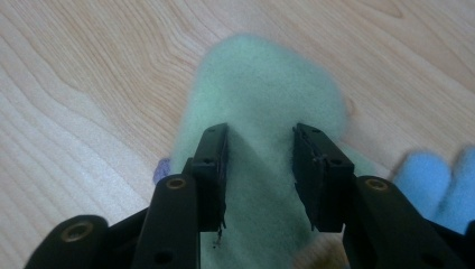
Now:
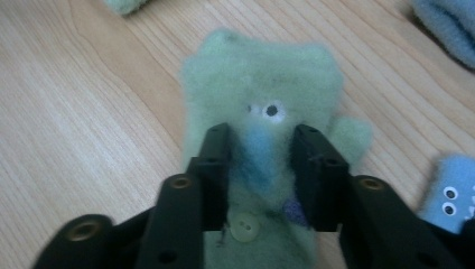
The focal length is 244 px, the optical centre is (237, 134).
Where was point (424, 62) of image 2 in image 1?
out of view
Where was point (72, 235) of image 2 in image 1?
on the gripper
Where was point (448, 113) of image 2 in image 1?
out of view
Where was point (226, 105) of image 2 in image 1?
moved
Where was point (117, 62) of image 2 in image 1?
out of view
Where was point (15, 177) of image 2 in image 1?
out of view
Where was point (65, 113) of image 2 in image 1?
out of view
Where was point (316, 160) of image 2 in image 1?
on the gripper
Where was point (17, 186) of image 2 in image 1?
out of view
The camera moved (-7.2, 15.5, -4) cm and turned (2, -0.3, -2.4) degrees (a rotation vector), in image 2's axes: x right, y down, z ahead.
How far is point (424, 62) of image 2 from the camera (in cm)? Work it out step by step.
Same point in image 1: out of view, so can't triangulate
Estimated depth ≈ 13.0 cm
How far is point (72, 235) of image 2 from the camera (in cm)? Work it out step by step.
Same point in image 1: it moves with the camera, so can't triangulate
Estimated depth ≈ 5.3 cm
